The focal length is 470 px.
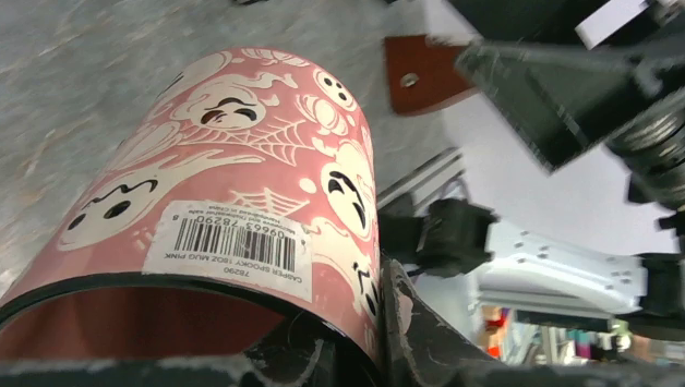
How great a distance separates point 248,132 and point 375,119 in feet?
1.730

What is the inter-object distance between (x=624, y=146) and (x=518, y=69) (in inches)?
4.12

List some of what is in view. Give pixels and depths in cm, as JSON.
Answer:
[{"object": "mug", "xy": [228, 164], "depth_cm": 10.7}]

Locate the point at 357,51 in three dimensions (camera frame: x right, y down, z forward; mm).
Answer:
(20, -179, 603)

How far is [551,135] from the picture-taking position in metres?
0.243

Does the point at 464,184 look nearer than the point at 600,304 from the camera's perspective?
No

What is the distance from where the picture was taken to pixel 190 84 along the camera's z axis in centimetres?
14.5

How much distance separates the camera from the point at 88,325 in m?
0.127

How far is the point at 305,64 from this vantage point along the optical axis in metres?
0.160

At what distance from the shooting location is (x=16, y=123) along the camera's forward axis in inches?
11.93

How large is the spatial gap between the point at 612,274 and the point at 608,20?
1.207 ft

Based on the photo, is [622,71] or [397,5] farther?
[397,5]

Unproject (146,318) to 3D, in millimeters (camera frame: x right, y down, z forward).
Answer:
(-57, 37, 141)

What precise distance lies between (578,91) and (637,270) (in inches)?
15.82

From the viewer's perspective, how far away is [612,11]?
641mm

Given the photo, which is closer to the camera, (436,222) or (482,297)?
(436,222)

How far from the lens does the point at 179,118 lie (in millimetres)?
126

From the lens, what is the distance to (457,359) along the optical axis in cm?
7.2
